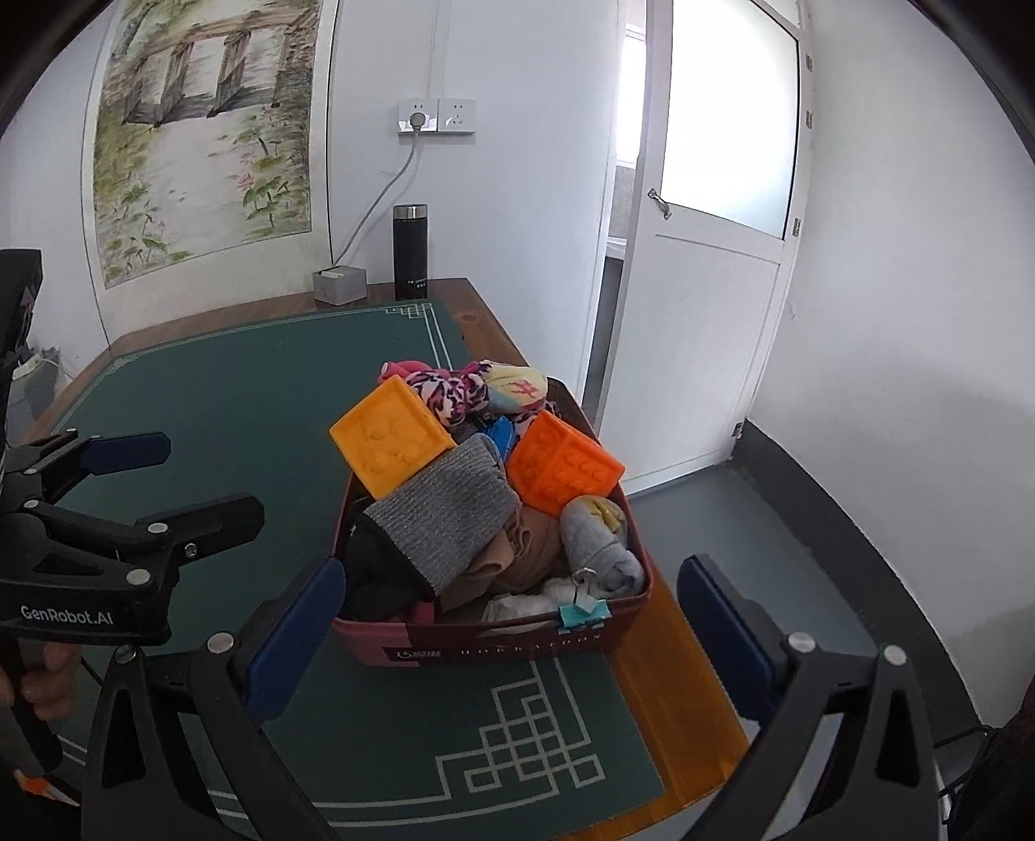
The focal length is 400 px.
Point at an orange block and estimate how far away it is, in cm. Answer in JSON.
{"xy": [562, 470], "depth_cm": 24.9}
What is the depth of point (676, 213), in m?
0.815
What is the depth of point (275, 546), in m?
0.262
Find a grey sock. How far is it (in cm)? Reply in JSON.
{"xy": [446, 512], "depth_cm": 20.6}
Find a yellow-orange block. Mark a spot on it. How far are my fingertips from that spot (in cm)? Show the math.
Where the fingertips would meet: pixel (512, 551), depth ≈ 12.9 cm
Yellow-orange block: pixel (388, 444), depth ≈ 21.9 cm
Forward = object depth - fingertip depth = 21.9 - 12.9 = 9.0 cm
Right of the fingertips ≈ -6.9 cm
Down from the fingertips ≈ -3.5 cm
Straight-line distance = sqrt(forward^2 + right^2 + down^2) = sqrt(9.0^2 + (-6.9)^2 + (-3.5)^2) = 11.9 cm
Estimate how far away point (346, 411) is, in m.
0.413
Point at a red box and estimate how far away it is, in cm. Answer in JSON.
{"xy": [498, 647], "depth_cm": 19.3}
